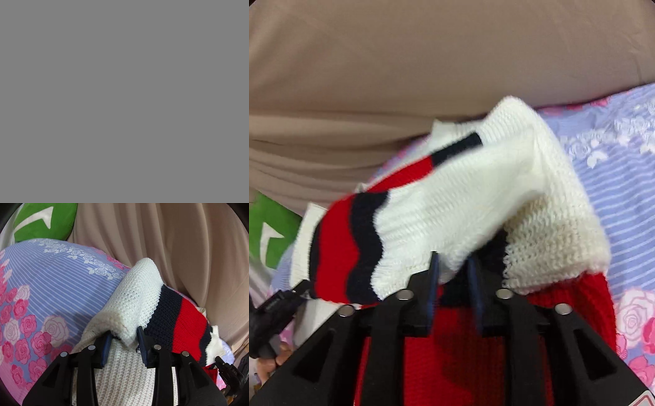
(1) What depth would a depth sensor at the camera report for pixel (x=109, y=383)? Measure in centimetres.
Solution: around 7.5 centimetres
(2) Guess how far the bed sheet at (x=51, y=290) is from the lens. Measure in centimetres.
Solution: around 12.9 centimetres
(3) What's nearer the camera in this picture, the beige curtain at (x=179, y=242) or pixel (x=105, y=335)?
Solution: pixel (x=105, y=335)
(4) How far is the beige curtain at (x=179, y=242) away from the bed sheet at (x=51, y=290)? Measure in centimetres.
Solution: around 31.3 centimetres
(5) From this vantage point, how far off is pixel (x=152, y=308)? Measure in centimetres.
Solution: around 14.1 centimetres
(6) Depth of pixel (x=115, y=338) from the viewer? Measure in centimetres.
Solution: around 10.2 centimetres
